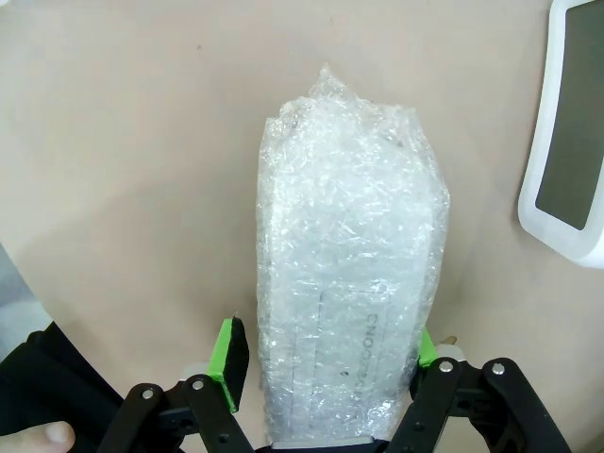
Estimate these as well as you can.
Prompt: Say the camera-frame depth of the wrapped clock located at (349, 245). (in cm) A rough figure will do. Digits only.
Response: 9

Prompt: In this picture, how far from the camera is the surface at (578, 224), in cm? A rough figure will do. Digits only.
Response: 11

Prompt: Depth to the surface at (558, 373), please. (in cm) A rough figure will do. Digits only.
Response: 20

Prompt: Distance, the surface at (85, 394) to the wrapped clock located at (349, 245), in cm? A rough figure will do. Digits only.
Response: 32

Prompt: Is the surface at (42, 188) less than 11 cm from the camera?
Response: no

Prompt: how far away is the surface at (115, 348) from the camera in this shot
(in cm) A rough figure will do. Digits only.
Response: 22

